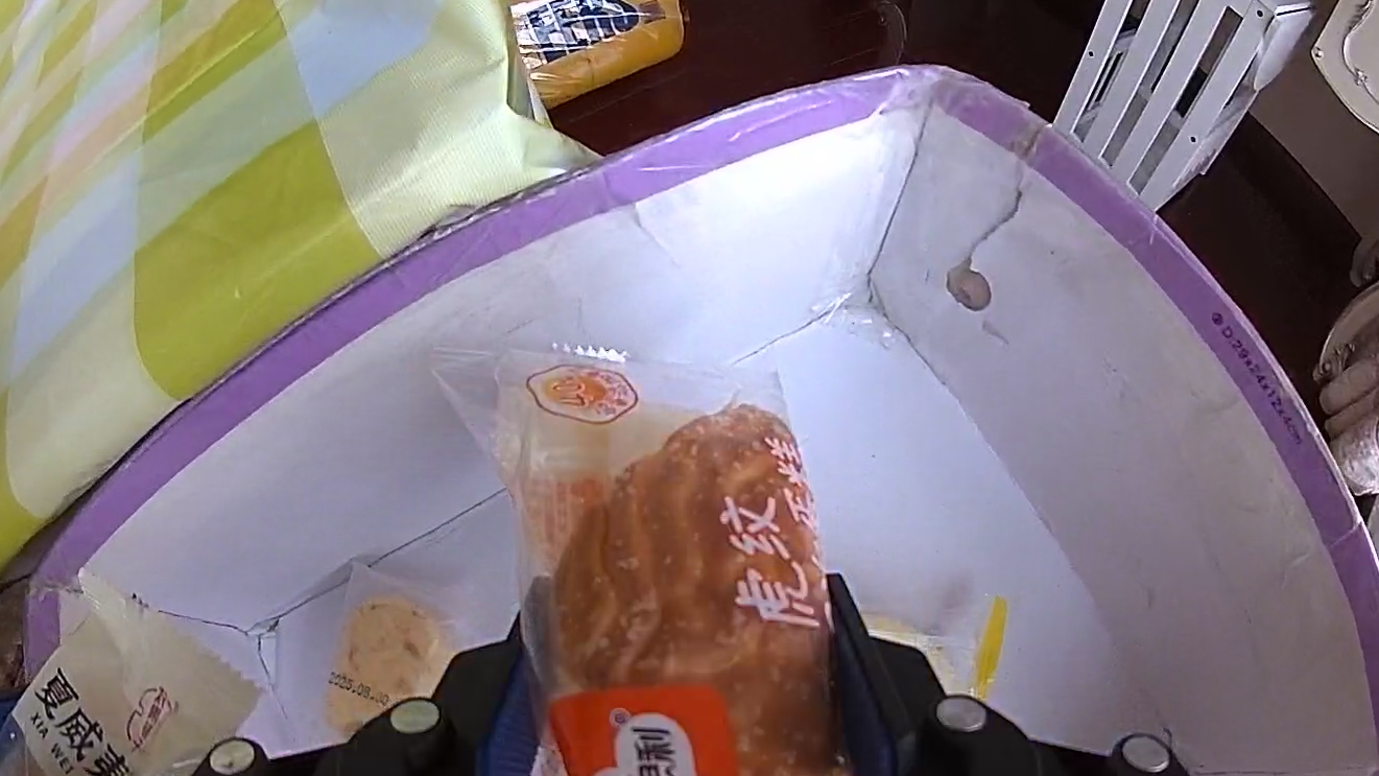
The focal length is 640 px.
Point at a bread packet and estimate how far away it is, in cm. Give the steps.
Location: (672, 579)
Edge pixels: (523, 627), (822, 561)
Apparent size = √((822 - 523)² + (627 - 561)²) = 306 px
Real size ≈ 5.0 cm
Depth = focal length × real size / apparent size = 640 × 5.0 / 306 = 10.5 cm
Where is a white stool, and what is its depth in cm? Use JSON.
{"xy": [1160, 42], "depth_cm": 57.6}
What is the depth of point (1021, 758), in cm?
6.4
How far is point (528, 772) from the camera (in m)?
0.082
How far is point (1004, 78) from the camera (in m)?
1.000
